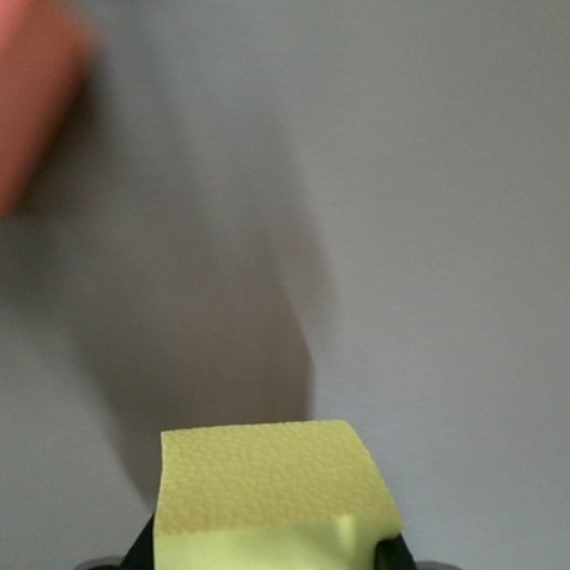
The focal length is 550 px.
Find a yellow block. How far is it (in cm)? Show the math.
Position in the image: (274, 511)
Edges: (155, 549), (373, 549)
Apparent size = 373 - 155 = 218 px
Real size ≈ 4.9 cm
Distance = focal length * real size / apparent size = 550 * 4.9 / 218 = 12.4 cm
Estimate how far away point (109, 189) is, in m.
0.17
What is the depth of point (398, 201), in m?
0.19
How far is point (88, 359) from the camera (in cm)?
18.8
